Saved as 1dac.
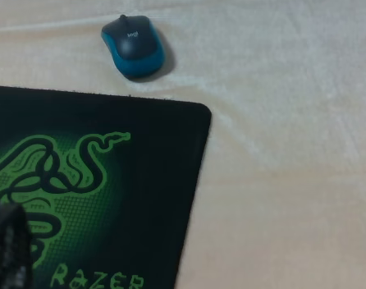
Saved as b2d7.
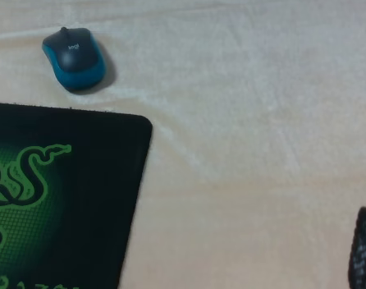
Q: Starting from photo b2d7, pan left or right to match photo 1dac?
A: left
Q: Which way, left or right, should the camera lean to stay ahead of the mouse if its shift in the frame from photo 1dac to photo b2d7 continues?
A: left
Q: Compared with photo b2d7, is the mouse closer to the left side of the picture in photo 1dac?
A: no
